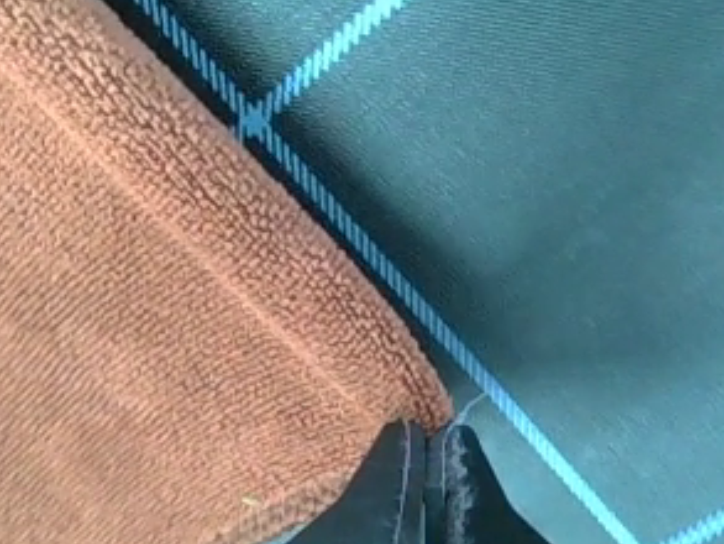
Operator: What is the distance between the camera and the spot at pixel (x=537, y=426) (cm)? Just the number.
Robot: 16.5
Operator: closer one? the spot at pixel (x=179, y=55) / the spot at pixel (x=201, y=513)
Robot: spot at pixel (x=179, y=55)
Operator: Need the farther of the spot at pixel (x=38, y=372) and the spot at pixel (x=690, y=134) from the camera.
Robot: spot at pixel (x=38, y=372)
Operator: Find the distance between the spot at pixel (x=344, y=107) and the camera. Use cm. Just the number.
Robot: 15.0
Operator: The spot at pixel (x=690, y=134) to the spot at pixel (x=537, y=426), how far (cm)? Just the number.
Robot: 5.6
